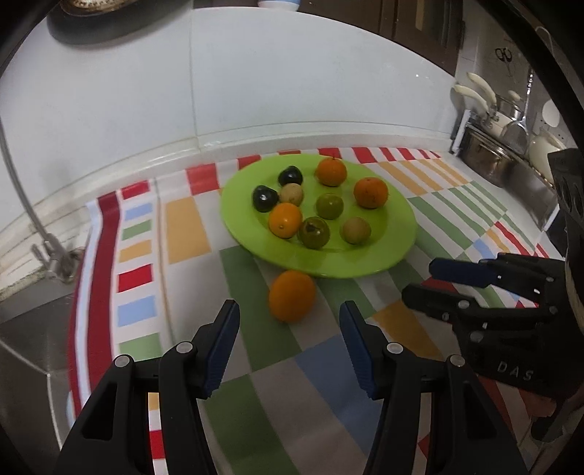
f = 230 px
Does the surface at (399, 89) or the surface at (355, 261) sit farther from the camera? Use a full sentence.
From the camera's viewpoint, the farther of the surface at (399, 89) and the surface at (355, 261) is the surface at (399, 89).

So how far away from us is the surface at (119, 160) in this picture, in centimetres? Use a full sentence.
The distance from the camera to the surface at (119, 160) is 21.7 cm.

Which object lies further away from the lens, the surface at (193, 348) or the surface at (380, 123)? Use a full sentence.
Out of the surface at (193, 348) and the surface at (380, 123), the one further from the camera is the surface at (380, 123).

